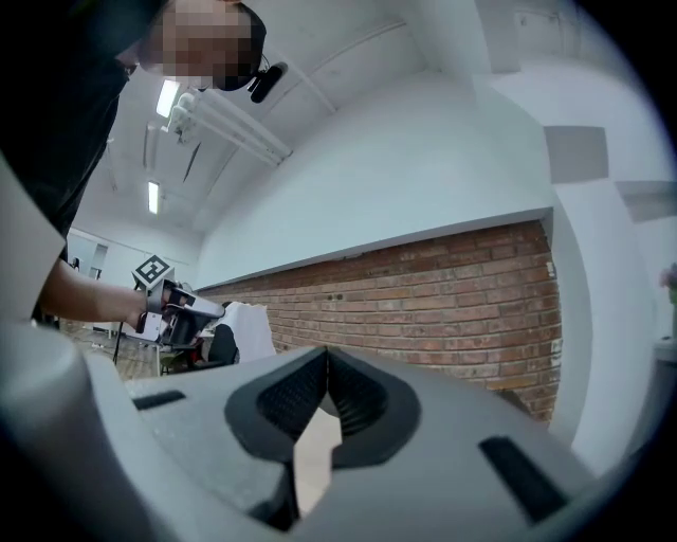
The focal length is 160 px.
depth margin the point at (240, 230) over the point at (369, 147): 1.0 meters
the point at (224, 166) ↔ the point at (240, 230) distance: 1.2 meters
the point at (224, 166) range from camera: 2.0 meters
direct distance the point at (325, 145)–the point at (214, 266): 2.4 meters
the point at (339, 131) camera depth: 1.1 meters
